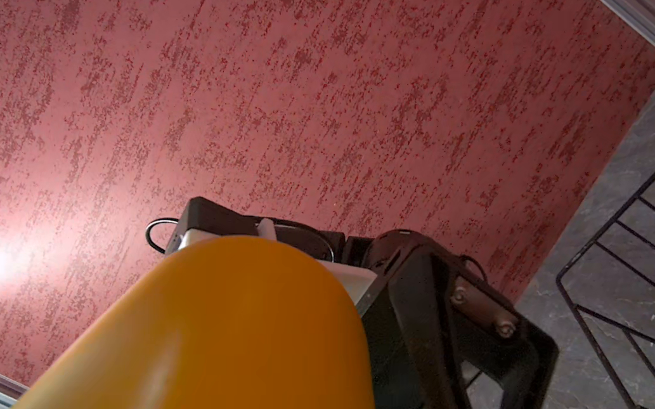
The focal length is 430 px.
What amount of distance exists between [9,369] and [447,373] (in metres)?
0.880

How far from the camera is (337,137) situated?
2.294 ft

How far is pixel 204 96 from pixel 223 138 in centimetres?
6.3

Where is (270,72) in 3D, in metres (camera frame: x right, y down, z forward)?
(-0.083, -0.184, 0.690)

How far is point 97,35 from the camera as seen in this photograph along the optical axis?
2.253 feet

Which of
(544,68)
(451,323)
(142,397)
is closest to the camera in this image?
(142,397)

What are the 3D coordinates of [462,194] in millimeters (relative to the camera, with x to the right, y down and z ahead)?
(229, -14, 709)

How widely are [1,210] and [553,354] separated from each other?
82.2 centimetres

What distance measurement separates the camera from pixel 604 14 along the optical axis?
676 mm

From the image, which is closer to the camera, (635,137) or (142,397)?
(142,397)

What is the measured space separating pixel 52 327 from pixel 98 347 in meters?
0.799

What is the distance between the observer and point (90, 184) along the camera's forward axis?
0.711 m

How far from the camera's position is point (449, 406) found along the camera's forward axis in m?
0.110

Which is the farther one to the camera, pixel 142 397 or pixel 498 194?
pixel 498 194

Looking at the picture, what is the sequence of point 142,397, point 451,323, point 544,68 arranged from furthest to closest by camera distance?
1. point 544,68
2. point 451,323
3. point 142,397

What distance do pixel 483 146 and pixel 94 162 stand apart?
0.618 meters

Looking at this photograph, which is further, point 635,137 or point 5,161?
point 5,161

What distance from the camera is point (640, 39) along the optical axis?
0.680m

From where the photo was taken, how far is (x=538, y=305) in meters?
0.605

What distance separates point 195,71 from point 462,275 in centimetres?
62.6

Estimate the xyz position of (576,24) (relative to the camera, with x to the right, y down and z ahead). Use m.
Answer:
(0.394, -0.262, 0.678)

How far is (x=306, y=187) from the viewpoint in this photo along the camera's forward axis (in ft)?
2.325

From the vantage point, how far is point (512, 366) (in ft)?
0.477
